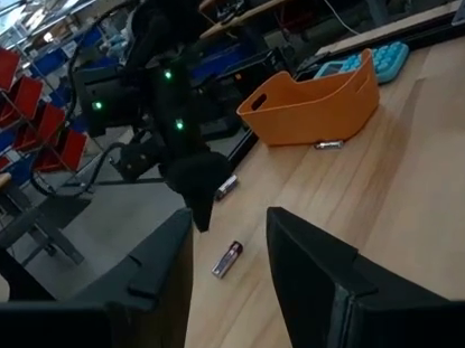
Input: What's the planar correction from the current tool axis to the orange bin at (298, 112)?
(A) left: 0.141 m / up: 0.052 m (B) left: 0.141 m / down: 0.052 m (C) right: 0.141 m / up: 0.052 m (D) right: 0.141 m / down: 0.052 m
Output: (D) right: 0.141 m / down: 0.052 m
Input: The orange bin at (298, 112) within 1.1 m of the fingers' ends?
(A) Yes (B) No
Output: (A) Yes
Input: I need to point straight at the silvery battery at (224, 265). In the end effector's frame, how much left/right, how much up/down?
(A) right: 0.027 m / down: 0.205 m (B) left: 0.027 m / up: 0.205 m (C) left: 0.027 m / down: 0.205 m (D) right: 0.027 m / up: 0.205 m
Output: (A) right: 0.027 m / down: 0.205 m
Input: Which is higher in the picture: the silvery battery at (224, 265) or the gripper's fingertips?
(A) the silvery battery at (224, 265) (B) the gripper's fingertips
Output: (B) the gripper's fingertips
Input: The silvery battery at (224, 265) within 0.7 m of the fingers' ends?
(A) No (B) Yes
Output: (B) Yes
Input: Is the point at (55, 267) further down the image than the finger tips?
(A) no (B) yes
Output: (B) yes
